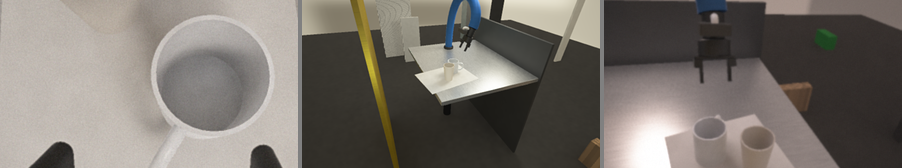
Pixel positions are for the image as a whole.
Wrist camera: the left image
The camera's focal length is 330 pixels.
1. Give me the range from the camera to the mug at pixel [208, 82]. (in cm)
27.7 cm
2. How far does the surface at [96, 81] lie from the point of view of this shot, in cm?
28.8 cm
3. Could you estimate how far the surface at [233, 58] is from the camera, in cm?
25.8 cm
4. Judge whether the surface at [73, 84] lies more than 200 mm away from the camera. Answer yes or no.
Yes
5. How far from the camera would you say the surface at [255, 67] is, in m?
0.222 m
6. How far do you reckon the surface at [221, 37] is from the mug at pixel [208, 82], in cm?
5.6 cm
